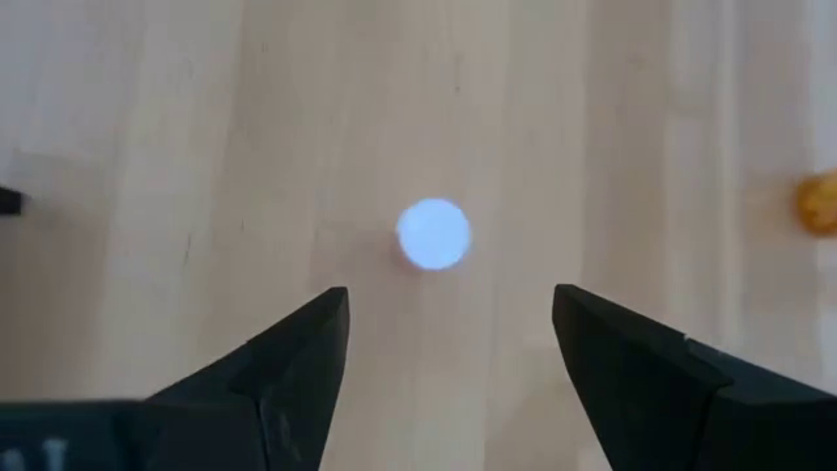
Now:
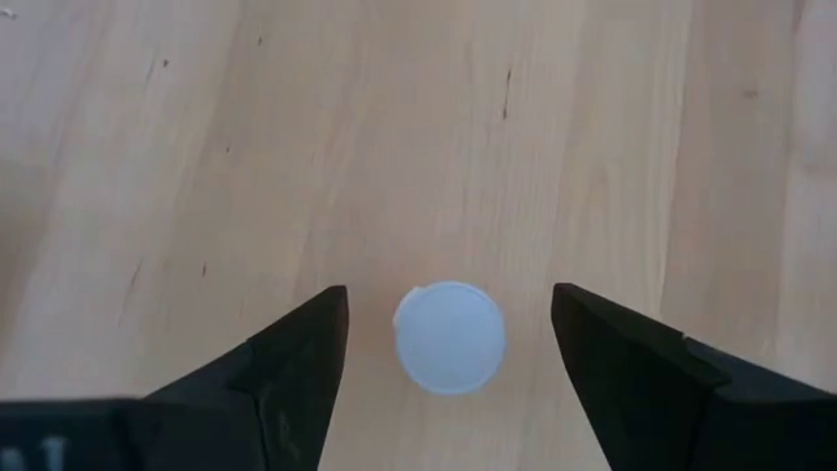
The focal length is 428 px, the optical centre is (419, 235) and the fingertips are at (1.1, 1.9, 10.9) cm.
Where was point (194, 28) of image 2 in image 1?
[209, 35]
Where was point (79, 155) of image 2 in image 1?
[131, 149]
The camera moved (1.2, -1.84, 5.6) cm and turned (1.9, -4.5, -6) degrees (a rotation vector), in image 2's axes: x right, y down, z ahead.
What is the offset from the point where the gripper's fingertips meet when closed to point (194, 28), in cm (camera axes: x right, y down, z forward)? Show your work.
In image 1: (209, 35)
Lens distortion: small
Without the rotation = (209, 35) rotated by (-1.9, 4.5, 6) degrees = (272, 40)
Parallax in x = 272 − 194 = 78 px
Pixels from centre = 272 − 419 = -147 px
Depth = (focal length × move right − pixels from centre × move ahead) / parallax = (428 × 1.2 − (-147) × 5.6) / 78 = (513.6 − (-823.2)) / 78 = 1336.8 / 78 = 17.1 cm
Right of the camera ≈ -9.1 cm
Down from the camera ≈ -8.5 cm
Offset = (right, down, depth) − fingertips = (-9.1, -8.5, 17.1) − (1.1, 1.9, 10.9) = (-10.2, -10.4, 6.2) cm
Between the fingers? no
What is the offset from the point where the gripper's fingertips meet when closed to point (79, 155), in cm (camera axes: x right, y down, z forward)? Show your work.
In image 1: (131, 149)
Lens distortion: small
Without the rotation = (131, 149) rotated by (-1.9, 4.5, 6) degrees = (188, 141)
Parallax in x = 188 − 79 = 109 px
Pixels from centre = 188 − 419 = -231 px
Depth = (focal length × move right − pixels from centre × move ahead) / parallax = (428 × 1.2 − (-231) × 5.6) / 109 = (513.6 − (-1293.6)) / 109 = 1807.2 / 109 = 16.6 cm
Right of the camera ≈ -13.4 cm
Down from the camera ≈ -3.2 cm
Offset = (right, down, depth) − fingertips = (-13.4, -3.2, 16.6) − (1.1, 1.9, 10.9) = (-14.5, -5.1, 5.7) cm
Between the fingers? no
